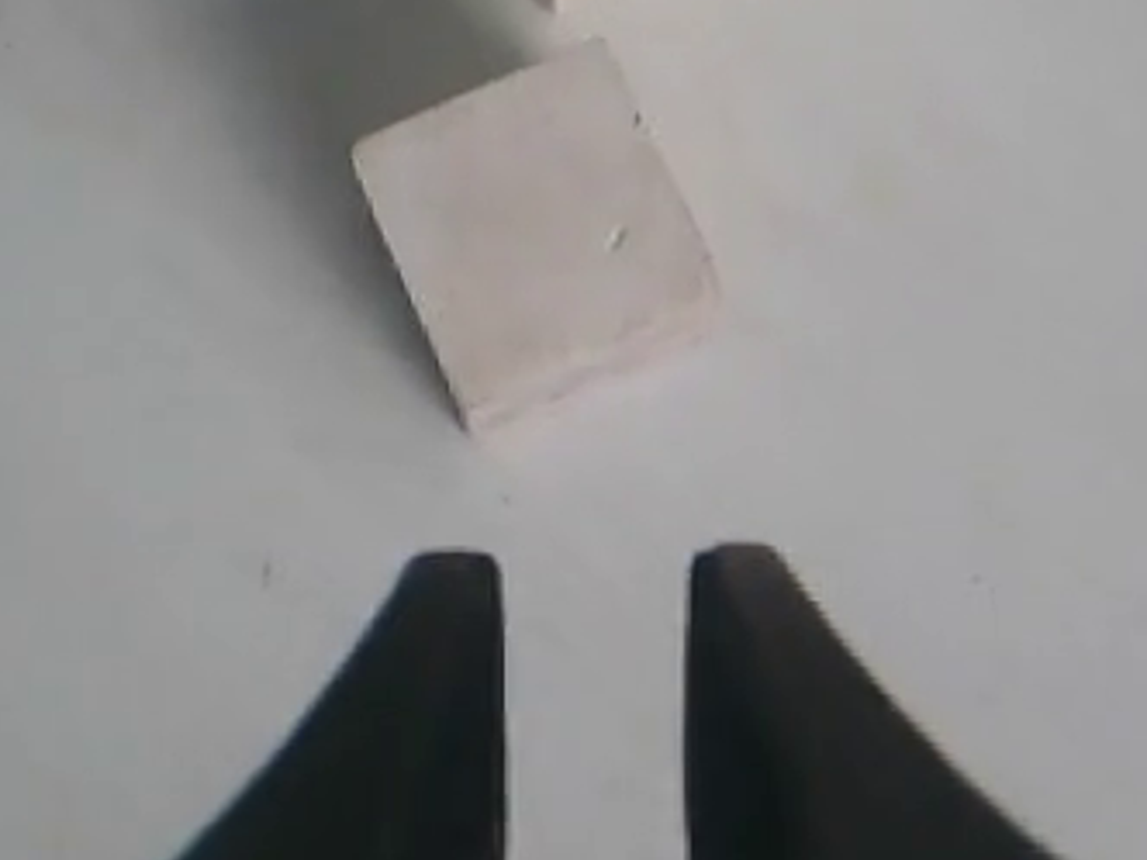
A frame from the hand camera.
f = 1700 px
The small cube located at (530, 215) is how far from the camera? 22.5 centimetres.
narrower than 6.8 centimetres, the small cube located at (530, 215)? Yes.
